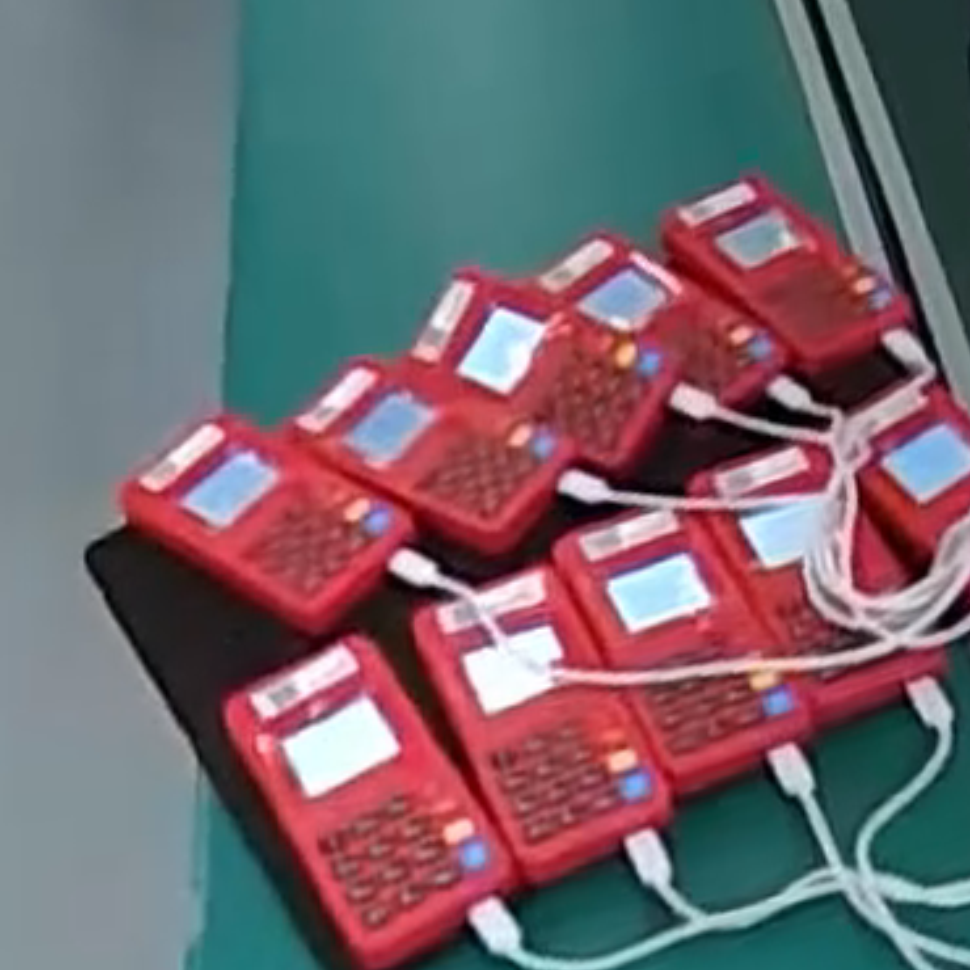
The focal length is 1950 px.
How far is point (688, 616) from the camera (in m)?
0.738
